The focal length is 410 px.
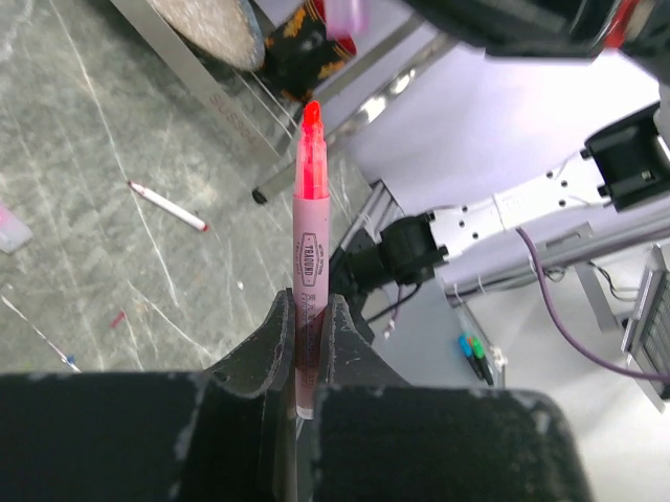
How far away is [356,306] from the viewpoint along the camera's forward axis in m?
0.587

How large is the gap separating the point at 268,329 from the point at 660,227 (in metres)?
0.800

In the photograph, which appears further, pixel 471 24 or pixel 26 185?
pixel 26 185

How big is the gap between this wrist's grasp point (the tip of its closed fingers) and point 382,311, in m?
0.483

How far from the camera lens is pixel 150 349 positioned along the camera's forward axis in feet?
1.105

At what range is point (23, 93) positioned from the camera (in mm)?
333

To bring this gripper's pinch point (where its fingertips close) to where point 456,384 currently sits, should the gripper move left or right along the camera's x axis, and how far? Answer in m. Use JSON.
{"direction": "right", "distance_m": 0.016}

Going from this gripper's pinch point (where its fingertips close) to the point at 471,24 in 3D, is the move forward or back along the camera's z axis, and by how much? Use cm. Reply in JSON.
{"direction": "back", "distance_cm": 1.9}

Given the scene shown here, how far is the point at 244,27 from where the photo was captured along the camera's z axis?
0.573 m

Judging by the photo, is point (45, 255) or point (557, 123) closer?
point (45, 255)

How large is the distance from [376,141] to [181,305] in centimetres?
55.5

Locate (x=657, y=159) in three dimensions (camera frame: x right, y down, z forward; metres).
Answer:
(0.334, -0.097, 0.417)

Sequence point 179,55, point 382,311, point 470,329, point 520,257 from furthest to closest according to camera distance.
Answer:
point 470,329, point 520,257, point 382,311, point 179,55

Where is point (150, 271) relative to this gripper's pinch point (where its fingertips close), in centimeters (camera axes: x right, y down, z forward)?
(-15.7, -0.2, 21.4)

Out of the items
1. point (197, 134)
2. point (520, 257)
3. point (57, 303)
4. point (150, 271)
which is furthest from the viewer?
point (520, 257)

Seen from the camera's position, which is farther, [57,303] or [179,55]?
[179,55]

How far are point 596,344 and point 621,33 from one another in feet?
3.276

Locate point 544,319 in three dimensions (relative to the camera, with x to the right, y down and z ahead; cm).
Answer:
(50.2, 15.7, 96.8)

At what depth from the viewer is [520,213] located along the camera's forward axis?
18.49 inches

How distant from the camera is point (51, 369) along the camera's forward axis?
27.7 centimetres

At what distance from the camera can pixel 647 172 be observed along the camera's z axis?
1.380 feet

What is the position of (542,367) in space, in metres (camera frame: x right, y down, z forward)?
(0.530, 0.289, 1.030)

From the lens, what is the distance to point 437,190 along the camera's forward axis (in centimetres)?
82.4

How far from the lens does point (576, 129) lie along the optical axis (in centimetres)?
69.0

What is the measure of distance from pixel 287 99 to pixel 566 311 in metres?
0.749

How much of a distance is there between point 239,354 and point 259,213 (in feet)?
1.412

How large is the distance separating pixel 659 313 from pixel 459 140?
0.423 m
